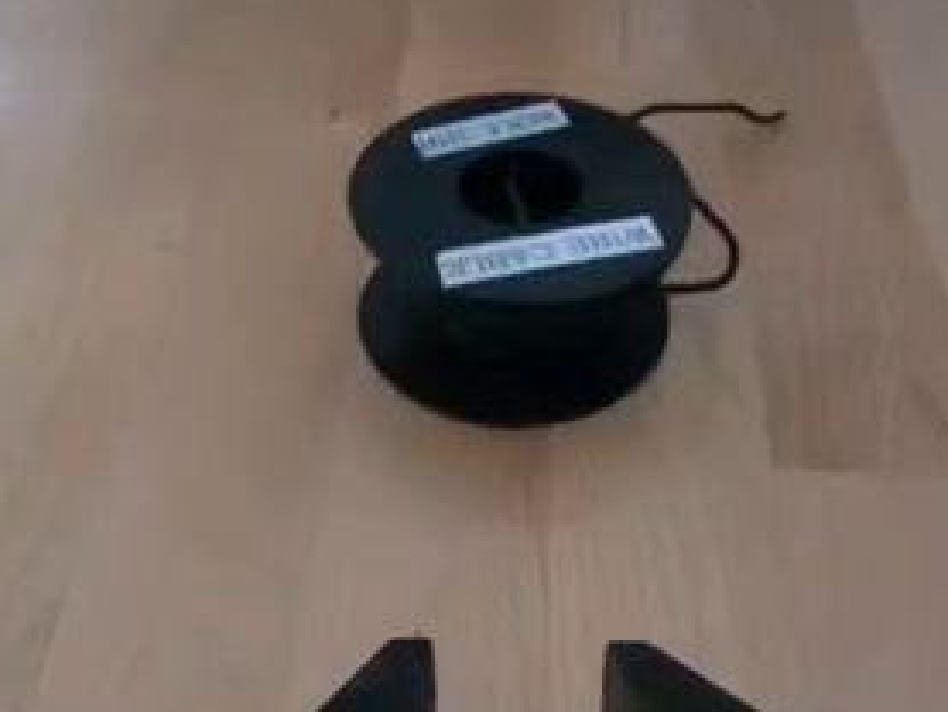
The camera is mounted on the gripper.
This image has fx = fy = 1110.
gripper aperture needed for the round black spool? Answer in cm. ~5.5cm.
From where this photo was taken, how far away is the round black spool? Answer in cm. ~22.0cm.
